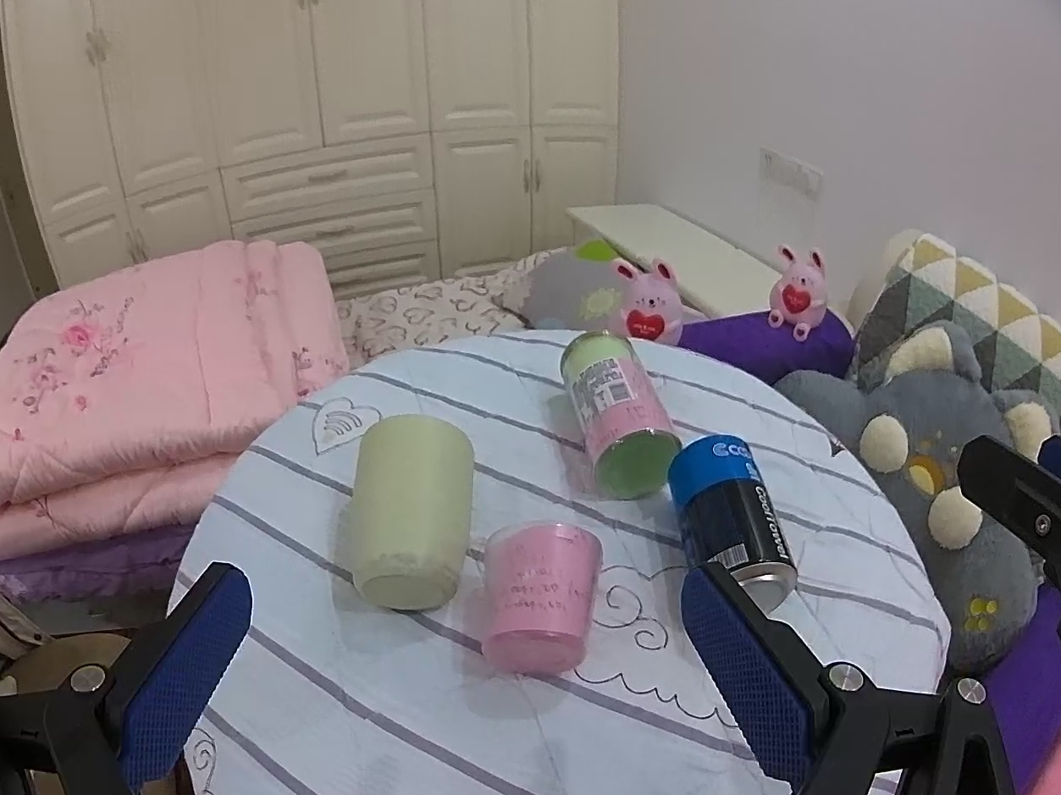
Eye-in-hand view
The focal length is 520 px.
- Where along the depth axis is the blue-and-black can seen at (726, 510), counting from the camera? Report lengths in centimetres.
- about 27.8 cm
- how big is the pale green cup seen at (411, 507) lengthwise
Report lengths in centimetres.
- about 12.2 cm
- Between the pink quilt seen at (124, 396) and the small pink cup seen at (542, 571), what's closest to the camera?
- the small pink cup
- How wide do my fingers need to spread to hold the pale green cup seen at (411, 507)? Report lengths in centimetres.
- about 7.3 cm
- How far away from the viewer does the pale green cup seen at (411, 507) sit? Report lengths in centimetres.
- about 29.5 cm
